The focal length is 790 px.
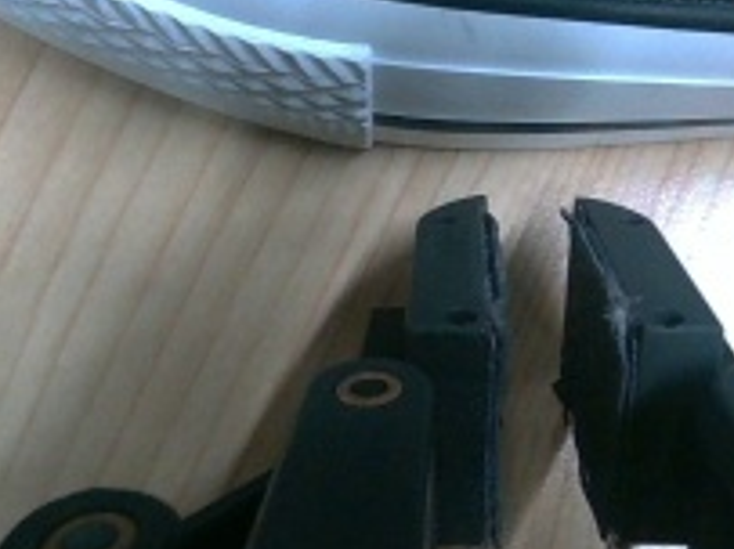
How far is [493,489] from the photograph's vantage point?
79 mm

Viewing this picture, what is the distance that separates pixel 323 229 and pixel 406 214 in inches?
0.48

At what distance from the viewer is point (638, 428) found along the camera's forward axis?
7.2 centimetres

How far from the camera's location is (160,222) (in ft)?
0.381

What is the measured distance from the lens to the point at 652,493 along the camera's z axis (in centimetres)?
7.5

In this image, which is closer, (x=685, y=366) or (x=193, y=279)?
(x=685, y=366)

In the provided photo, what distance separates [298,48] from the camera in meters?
0.084

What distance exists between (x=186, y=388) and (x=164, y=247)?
0.067 ft

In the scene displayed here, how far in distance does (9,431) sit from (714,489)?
9.1 cm

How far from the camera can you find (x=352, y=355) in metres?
0.111

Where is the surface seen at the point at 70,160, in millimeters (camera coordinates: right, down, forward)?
(-43, -17, 119)

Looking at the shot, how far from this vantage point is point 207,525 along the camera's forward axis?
0.067 metres

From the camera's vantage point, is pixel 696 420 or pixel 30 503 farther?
pixel 30 503

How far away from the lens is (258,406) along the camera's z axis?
11.0cm

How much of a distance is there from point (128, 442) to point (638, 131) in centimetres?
8.0

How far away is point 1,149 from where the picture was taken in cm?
12.0

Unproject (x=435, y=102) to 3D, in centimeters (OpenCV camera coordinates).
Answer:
(0.8, -2.1, 9.3)

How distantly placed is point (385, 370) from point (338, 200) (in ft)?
0.149

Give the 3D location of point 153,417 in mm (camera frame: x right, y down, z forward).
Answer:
(-29, 19, 111)

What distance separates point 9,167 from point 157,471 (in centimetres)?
4.9

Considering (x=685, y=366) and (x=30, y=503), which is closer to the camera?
(x=685, y=366)
